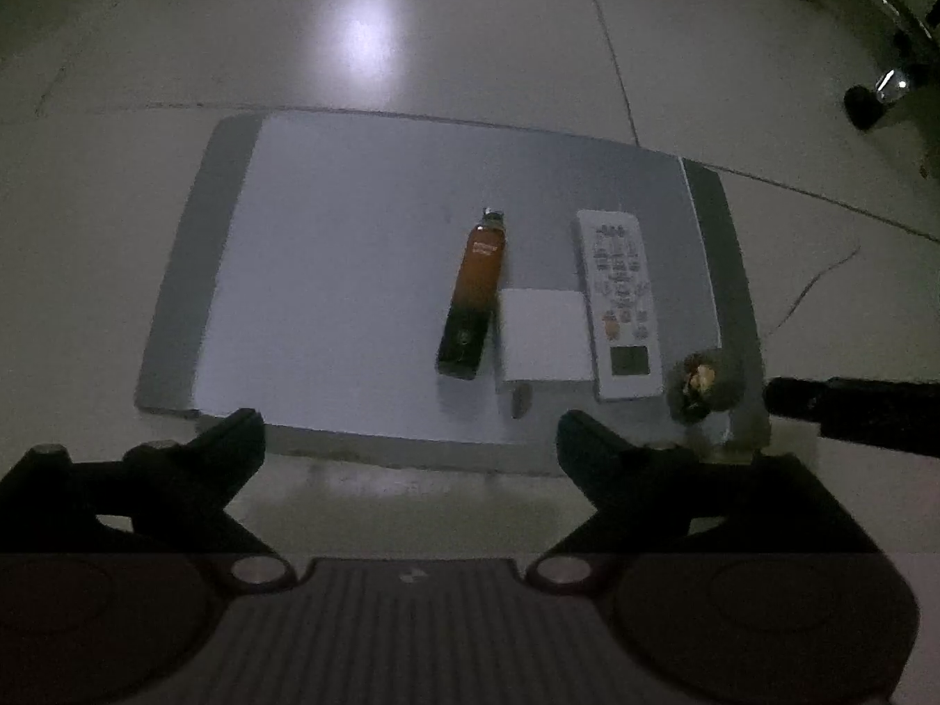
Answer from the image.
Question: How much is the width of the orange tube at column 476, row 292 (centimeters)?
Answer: 2.8 centimeters

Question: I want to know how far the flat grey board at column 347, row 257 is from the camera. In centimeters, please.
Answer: 35.3 centimeters

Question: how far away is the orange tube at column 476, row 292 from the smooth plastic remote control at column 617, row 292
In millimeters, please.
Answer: 100 millimeters

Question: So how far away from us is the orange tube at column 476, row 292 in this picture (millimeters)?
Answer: 323 millimeters

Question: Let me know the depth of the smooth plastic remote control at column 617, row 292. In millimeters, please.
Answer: 334 millimeters

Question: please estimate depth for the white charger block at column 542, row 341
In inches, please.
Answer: 12.1 inches

